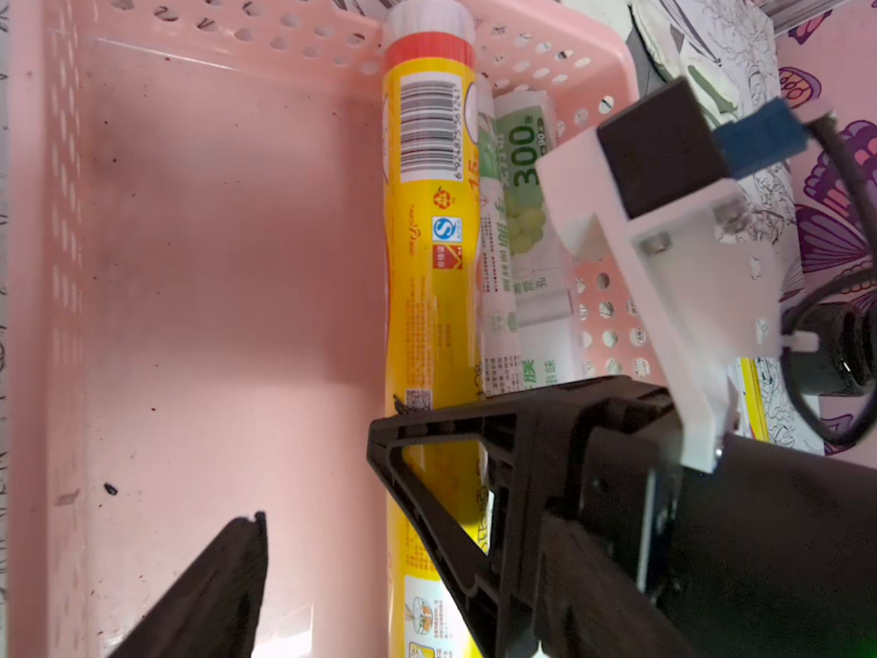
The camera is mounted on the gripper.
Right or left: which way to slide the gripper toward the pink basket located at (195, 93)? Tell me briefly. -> Left for the pink basket.
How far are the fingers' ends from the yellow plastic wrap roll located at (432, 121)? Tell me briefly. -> roughly 0.134 m
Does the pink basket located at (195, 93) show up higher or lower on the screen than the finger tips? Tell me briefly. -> In the image, the pink basket located at (195, 93) appears higher than the finger tips.
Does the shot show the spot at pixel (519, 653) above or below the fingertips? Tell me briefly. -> The spot at pixel (519, 653) appears below the fingertips in the shot.
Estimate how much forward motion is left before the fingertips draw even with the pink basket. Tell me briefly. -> 0.152 m ahead.
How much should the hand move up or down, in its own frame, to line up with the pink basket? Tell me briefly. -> 0.068 m up in the wrist view.
